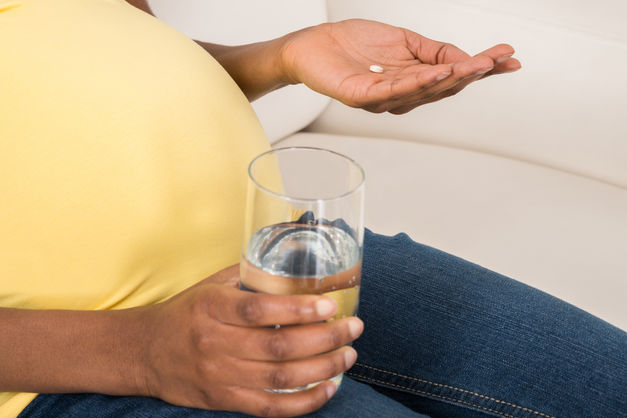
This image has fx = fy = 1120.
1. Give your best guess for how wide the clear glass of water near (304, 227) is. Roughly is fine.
7 cm
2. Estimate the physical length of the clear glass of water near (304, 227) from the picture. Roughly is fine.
14 cm
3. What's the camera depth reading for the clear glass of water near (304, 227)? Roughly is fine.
66 cm
